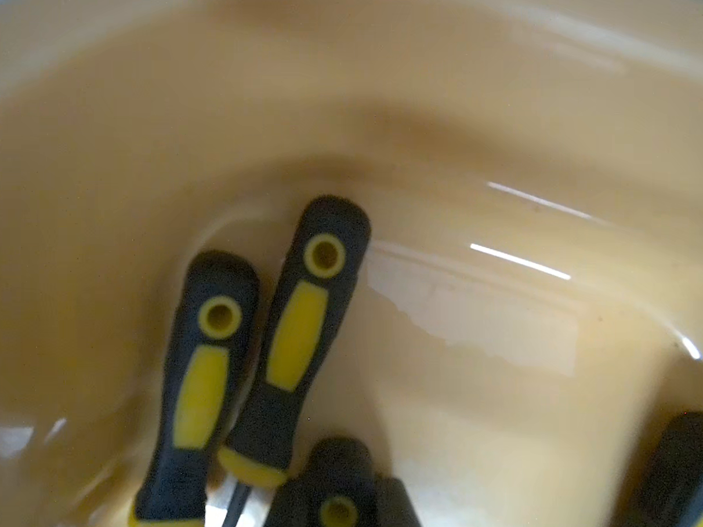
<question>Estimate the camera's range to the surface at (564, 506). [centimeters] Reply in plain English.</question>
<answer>10.0 centimeters, roughly.</answer>
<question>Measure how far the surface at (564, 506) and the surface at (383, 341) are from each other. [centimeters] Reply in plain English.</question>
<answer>Around 6.2 centimeters.</answer>
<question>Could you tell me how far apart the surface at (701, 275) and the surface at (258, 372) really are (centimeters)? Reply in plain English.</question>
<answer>Somewhere around 9.5 centimeters.</answer>
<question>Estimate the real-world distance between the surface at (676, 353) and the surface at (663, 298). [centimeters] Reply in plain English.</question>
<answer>Straight line: 1.5 centimeters.</answer>
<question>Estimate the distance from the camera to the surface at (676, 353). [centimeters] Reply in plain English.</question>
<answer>Roughly 9.3 centimeters from the viewpoint.</answer>
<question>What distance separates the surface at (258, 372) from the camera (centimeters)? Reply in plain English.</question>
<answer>It's roughly 8.6 centimeters from the lens.</answer>
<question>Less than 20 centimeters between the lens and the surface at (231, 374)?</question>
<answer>Yes</answer>
